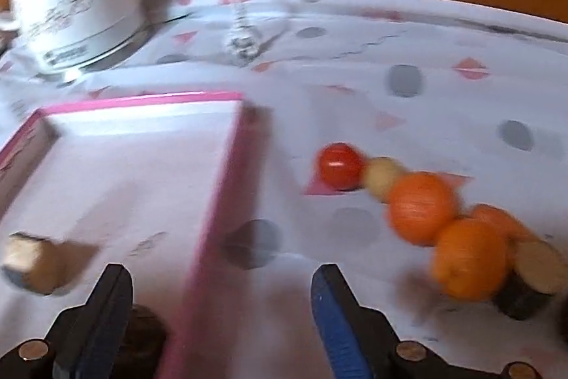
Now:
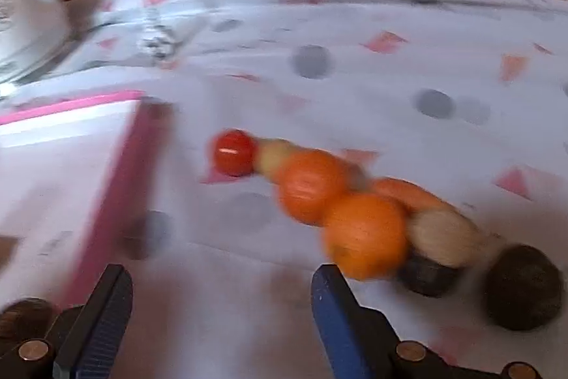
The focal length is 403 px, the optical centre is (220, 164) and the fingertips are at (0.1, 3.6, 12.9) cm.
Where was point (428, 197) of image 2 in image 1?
[519, 226]
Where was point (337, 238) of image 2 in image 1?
[445, 260]
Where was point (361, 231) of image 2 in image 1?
[468, 254]
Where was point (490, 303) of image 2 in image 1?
[566, 328]
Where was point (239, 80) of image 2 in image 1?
[333, 91]
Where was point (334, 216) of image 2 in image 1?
[443, 238]
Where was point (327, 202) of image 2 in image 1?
[438, 224]
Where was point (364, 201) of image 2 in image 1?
[470, 225]
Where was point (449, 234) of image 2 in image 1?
[542, 263]
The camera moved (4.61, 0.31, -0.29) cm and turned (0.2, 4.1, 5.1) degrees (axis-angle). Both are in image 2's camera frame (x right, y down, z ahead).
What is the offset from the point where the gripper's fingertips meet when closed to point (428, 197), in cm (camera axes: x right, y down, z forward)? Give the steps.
Same point in image 1: (519, 226)
Lens distortion: too large to triangulate
Depth ~ 19.2 cm
Right of the camera ~ 11.0 cm
Down from the camera ~ 1.8 cm
Offset = (right, down, depth) - fingertips = (11.0, 1.8, 19.2) - (0.1, 3.6, 12.9) = (10.9, -1.8, 6.3) cm
Would closing now pinch that exact spot? no
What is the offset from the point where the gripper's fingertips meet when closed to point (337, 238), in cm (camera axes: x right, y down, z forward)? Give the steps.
Same point in image 1: (445, 260)
Lens distortion: too large to triangulate
Depth ~ 17.0 cm
Right of the camera ~ 5.2 cm
Down from the camera ~ 3.3 cm
Offset = (right, down, depth) - fingertips = (5.2, 3.3, 17.0) - (0.1, 3.6, 12.9) = (5.1, -0.3, 4.1) cm
Would closing now pinch that exact spot? no
